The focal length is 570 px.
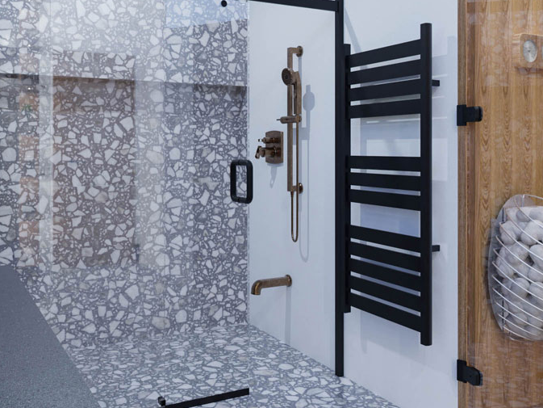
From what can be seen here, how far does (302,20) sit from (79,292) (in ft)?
5.45

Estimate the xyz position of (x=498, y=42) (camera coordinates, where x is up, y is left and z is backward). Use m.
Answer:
(0.53, -0.71, -1.93)

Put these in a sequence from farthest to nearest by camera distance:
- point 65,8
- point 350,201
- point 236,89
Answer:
point 236,89 > point 350,201 > point 65,8

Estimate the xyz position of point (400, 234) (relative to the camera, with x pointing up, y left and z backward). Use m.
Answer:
(-0.10, -0.47, -2.30)

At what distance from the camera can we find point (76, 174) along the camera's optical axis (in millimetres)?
2015

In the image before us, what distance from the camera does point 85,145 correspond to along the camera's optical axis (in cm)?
202

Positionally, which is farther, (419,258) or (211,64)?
(211,64)

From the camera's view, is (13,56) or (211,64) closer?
(13,56)

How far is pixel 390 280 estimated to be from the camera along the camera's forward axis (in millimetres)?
2371

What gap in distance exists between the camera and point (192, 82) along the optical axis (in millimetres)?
2298

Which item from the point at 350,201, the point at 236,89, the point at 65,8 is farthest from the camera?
the point at 236,89

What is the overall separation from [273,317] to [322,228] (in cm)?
62

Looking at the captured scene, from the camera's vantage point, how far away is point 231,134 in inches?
121

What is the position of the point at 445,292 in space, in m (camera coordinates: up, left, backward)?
(-0.29, -0.59, -2.17)

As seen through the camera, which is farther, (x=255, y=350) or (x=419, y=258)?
(x=255, y=350)

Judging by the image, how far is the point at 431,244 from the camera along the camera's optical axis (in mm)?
2170

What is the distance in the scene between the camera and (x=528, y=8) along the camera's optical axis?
1.83m

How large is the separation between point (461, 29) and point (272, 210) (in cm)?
139

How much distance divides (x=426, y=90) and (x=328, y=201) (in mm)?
839

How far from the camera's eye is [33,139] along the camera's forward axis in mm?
1956

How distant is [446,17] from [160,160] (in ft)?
3.83

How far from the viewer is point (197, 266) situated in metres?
2.69

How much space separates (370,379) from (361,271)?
45 cm
